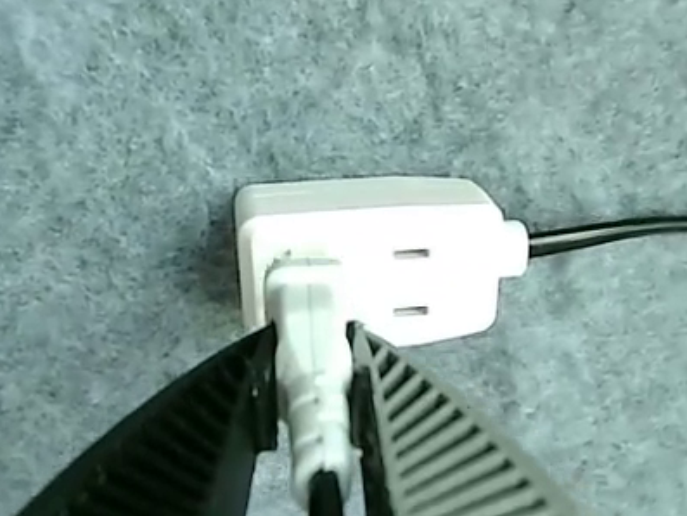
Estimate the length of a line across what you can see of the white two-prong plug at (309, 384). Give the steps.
Real span ≈ 1.2 cm
Endpoints: (277, 388), (349, 381)
Span in the image = √((349 - 277)² + (388 - 381)²) = 72 px
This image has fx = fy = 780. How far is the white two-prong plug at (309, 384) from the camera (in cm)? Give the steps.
Distance = focal length × real span / span in the image = 780 × 1.2 / 72 = 13.0 cm
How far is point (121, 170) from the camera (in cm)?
14.4
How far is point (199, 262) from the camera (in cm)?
15.5
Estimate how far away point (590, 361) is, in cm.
18.2
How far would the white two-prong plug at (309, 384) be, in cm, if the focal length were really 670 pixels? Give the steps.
Distance = focal length × real span / span in the image = 670 × 1.2 / 72 = 11.2 cm
